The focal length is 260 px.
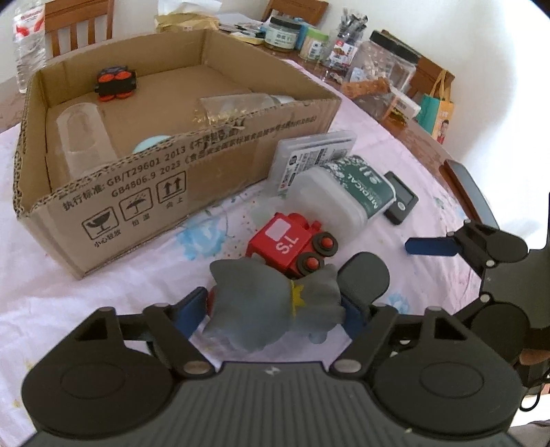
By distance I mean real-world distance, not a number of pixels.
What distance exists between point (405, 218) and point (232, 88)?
0.258m

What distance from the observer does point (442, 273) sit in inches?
8.89

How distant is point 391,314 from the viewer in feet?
0.281

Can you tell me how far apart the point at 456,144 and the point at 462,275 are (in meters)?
0.912

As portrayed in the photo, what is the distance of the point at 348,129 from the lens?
0.323 metres

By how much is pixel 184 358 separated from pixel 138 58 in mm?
348

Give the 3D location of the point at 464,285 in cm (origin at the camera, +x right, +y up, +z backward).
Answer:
(22.1, -6.2, -22.7)

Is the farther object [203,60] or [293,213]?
[203,60]

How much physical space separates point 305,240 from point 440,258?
17.9 centimetres

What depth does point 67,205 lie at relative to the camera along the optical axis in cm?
9.1

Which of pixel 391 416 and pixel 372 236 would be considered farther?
pixel 372 236

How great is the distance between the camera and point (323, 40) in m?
0.430

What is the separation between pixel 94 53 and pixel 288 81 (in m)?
0.239

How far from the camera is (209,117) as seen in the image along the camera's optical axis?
0.571 ft

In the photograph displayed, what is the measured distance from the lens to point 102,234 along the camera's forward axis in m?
0.124

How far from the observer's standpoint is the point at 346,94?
1.245 ft

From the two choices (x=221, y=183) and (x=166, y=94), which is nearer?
(x=221, y=183)

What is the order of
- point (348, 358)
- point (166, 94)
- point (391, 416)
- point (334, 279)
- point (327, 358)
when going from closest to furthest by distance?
point (391, 416) < point (348, 358) < point (334, 279) < point (327, 358) < point (166, 94)

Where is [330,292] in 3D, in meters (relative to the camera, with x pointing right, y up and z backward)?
(0.029, -0.030, -0.121)

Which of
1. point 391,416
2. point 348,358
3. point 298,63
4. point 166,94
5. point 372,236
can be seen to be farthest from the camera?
point 298,63

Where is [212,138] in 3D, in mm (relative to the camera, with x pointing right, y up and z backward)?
(-33, 53, -136)

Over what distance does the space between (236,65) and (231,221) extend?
22.1 centimetres

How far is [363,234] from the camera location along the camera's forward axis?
223mm
